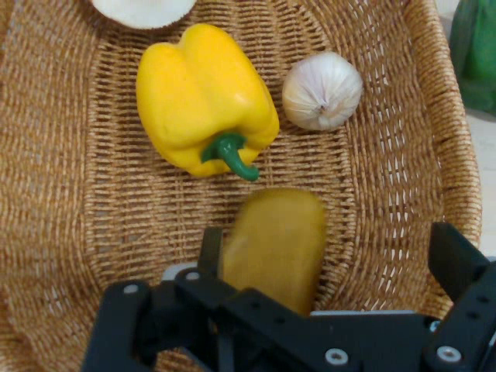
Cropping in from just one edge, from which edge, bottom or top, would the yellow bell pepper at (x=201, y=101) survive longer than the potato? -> Bottom
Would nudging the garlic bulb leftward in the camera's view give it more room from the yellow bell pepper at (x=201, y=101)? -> No
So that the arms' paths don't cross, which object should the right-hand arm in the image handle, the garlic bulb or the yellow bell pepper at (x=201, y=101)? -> The garlic bulb
